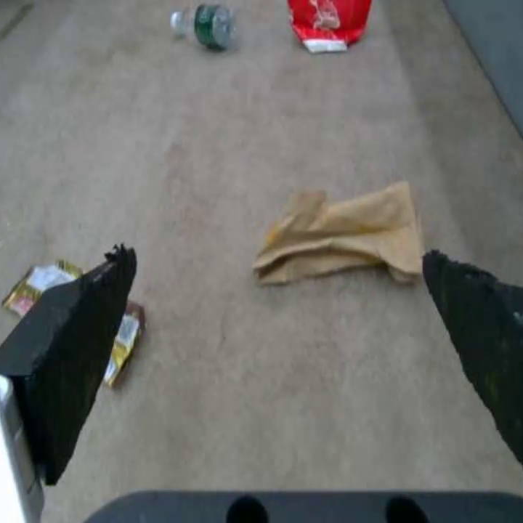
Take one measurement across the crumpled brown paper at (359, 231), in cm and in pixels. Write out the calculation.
Real size ≈ 15.7 cm
Endpoints: (270, 233), (421, 231)
Size in pixels = √((421 − 270)² + (233 − 231)²) = 151 px
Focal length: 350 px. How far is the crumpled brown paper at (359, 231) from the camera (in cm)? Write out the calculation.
Depth = focal length × real size ÷ size in pixels = 350 × 15.7 ÷ 151 = 36.4 cm
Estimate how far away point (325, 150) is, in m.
0.523
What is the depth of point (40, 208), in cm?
53.3
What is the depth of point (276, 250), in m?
0.383
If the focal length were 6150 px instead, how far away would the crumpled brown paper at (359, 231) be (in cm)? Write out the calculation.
Depth = focal length × real size ÷ size in pixels = 6150 × 15.7 ÷ 151 = 639.4 cm
